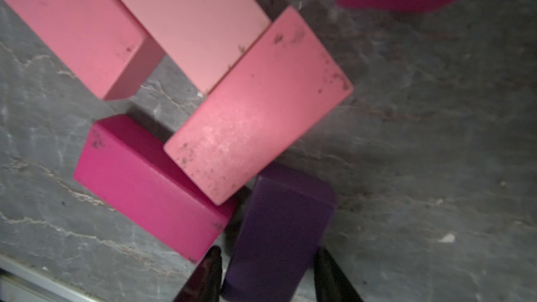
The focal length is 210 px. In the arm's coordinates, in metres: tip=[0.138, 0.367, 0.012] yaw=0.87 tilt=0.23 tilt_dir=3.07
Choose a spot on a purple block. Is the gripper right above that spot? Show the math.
Purple block: pixel (292, 205)
Going straight down, the gripper lands at: (271, 256)
Offset right in the picture: about 0.008 m
Offset up in the picture: about 0.032 m
Picture right, in the arm's axes = (cos(yaw), sin(yaw)) = (cos(0.87), sin(0.87)) = (0.645, 0.764)
Picture up, in the arm's axes = (-sin(yaw), cos(yaw)) = (-0.764, 0.645)
Move = offset right * picture right + offset up * picture up = 0.008 * (0.645, 0.764) + 0.032 * (-0.764, 0.645) = (-0.019, 0.027) m
Target = tip + move = (0.138, 0.367) + (-0.019, 0.027) = (0.119, 0.394) m
Length of the move = sqrt((-0.019)^2 + 0.027^2) = 0.033 m
Lined up (within 0.02 m)? 0.033 >= 0.02, so no
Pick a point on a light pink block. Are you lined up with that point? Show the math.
Light pink block: pixel (286, 84)
Going straight down, the gripper lands at: (271, 256)
Offset right in the picture: about 0.006 m
Offset up in the picture: about 0.072 m
Picture right, in the arm's axes = (cos(yaw), sin(yaw)) = (cos(0.87), sin(0.87)) = (0.645, 0.764)
Picture up, in the arm's axes = (-sin(yaw), cos(yaw)) = (-0.764, 0.645)
Move = offset right * picture right + offset up * picture up = 0.006 * (0.645, 0.764) + 0.072 * (-0.764, 0.645) = (-0.051, 0.051) m
Target = tip + move = (0.138, 0.367) + (-0.051, 0.051) = (0.087, 0.418) m
Length of the move = sqrt((-0.051)^2 + 0.051^2) = 0.072 m
Lined up (within 0.02 m)? 0.072 >= 0.02, so no
